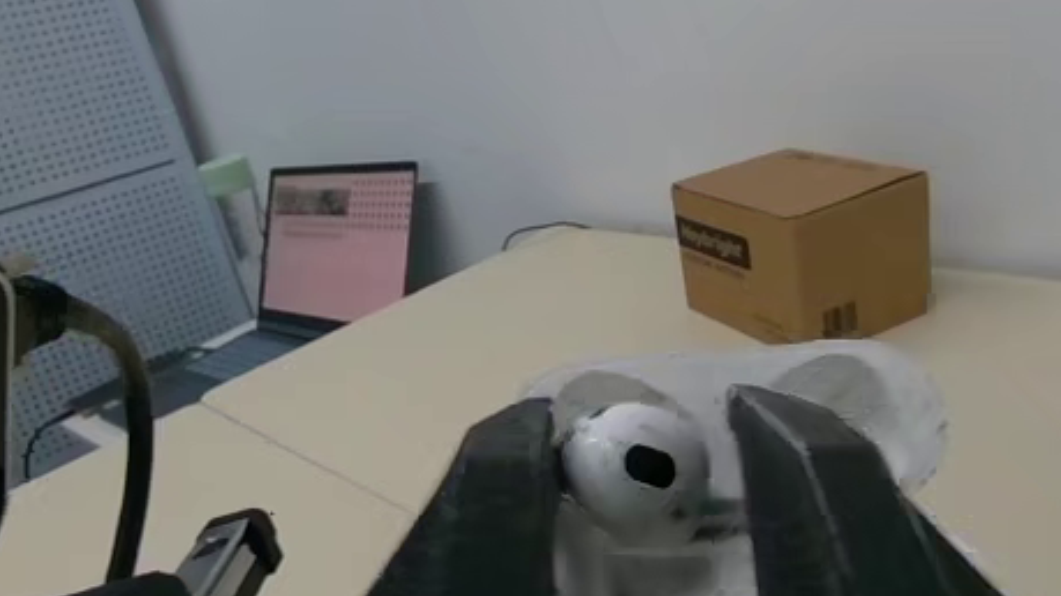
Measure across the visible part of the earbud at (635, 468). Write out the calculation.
Actual size ≈ 1.4 cm
Endpoints: (635, 403), (635, 544)
Apparent size = 544 − 403 = 141 px
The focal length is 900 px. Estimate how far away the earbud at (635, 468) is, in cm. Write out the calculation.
Depth = focal length × actual size / apparent size = 900 × 1.4 / 141 = 8.9 cm
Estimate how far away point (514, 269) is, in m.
0.874
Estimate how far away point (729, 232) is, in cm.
64.3
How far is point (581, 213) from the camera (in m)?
0.939
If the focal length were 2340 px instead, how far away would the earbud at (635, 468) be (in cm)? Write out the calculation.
Depth = focal length × actual size / apparent size = 2340 × 1.4 / 141 = 23.2 cm
